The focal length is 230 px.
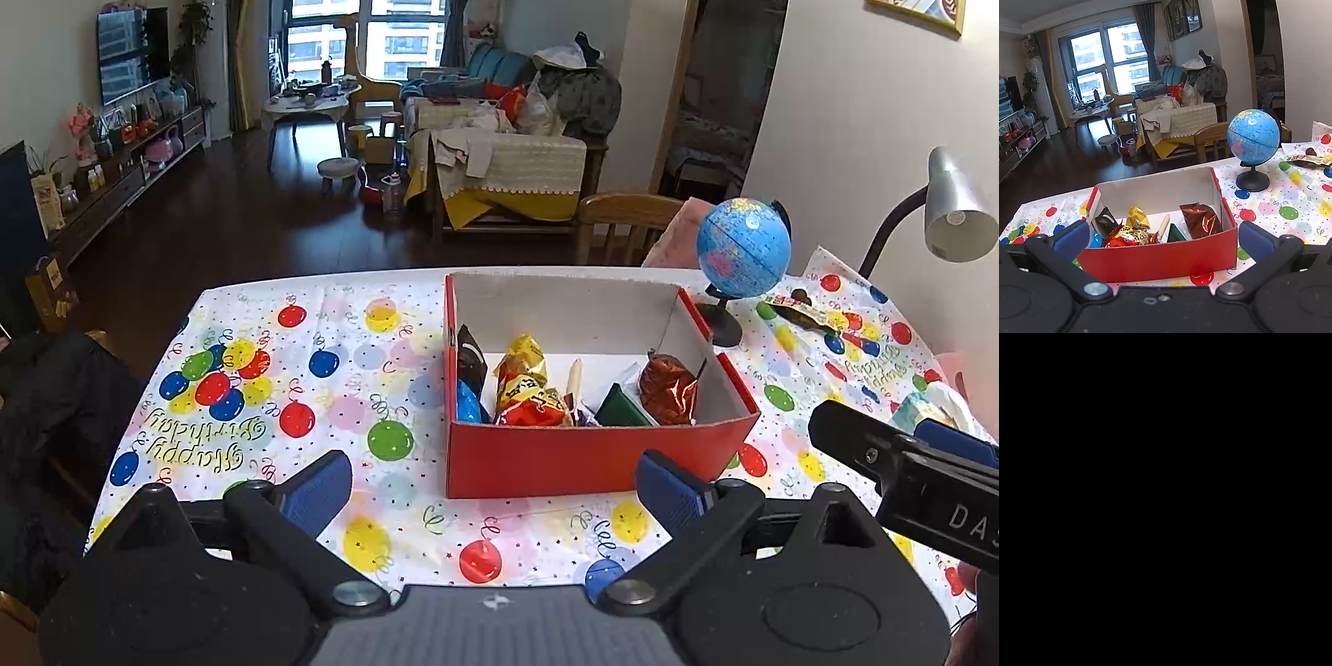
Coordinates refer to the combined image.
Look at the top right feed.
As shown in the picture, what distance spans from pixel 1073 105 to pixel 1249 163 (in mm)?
4802

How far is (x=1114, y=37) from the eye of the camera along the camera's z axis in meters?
4.29

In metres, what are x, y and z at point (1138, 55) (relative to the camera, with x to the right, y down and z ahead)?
(-0.575, -2.386, 4.543)

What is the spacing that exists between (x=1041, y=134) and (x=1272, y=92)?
13.642ft

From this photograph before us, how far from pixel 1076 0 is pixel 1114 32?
115.8 cm

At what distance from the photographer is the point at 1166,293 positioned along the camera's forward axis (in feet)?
0.18

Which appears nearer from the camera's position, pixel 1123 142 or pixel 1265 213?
pixel 1265 213

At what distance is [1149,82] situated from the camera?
4768 millimetres

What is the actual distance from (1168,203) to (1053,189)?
2.19 meters

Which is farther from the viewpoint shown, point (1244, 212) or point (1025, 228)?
point (1025, 228)

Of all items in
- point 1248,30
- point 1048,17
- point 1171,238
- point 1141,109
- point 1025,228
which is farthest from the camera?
point 1048,17

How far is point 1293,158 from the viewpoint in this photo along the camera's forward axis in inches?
25.64

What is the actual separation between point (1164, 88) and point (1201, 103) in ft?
3.08

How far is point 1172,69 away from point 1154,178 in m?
3.64

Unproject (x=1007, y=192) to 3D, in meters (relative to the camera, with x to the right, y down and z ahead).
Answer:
(-1.995, 0.324, 2.415)

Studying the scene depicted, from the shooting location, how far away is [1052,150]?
353.3cm

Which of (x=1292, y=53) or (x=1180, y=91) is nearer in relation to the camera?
(x=1292, y=53)

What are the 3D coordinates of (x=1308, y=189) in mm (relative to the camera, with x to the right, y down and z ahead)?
(369, 59, 510)

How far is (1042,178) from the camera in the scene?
264.5 centimetres

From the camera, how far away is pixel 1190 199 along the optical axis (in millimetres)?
555

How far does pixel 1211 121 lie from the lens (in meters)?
2.13

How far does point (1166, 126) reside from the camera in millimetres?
2071

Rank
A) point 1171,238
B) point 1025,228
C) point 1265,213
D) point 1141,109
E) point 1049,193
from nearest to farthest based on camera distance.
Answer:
point 1171,238 < point 1265,213 < point 1025,228 < point 1049,193 < point 1141,109
